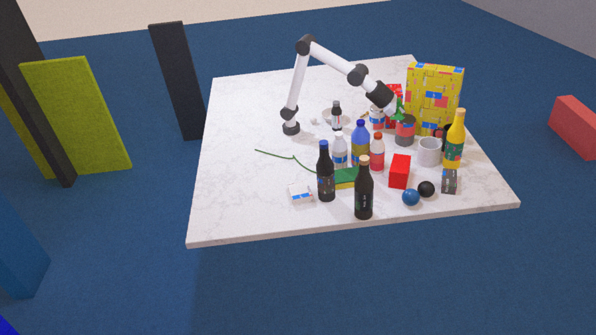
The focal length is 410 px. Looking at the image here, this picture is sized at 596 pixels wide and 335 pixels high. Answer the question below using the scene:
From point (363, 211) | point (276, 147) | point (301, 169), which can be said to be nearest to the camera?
point (363, 211)

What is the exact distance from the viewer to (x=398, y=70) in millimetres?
2107

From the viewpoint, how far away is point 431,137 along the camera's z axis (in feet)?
4.94

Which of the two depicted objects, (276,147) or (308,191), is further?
(276,147)

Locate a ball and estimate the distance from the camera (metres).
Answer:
[410, 197], 1.319 metres

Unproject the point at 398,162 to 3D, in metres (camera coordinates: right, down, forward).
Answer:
(0.347, -0.017, 1.421)

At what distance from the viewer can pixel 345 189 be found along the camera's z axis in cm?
144.9

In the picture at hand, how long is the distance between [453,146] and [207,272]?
1.53 metres

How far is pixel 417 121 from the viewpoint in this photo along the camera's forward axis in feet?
5.31

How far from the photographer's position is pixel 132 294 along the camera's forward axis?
2.25 meters

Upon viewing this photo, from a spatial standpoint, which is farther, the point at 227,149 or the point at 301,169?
the point at 227,149

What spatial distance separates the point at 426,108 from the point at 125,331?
1.79m

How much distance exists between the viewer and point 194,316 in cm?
211.2

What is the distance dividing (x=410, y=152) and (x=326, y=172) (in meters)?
0.43

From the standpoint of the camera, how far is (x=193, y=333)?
6.683 ft

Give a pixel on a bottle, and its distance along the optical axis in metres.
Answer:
(360, 142), 1.447 metres

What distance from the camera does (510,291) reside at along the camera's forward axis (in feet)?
6.76

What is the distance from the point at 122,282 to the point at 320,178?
156.7 centimetres

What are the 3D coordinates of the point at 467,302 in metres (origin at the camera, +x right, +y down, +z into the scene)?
(0.836, 0.665, 2.038)
